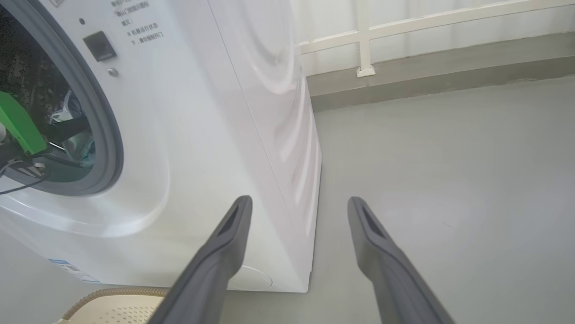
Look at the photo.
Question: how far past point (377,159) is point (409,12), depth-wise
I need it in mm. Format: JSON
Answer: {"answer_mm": 225}

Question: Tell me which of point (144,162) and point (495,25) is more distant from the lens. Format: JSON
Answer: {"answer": "point (495,25)"}

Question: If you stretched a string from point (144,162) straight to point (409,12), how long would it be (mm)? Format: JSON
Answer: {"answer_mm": 1078}

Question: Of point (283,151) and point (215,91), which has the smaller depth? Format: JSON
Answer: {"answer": "point (215,91)"}

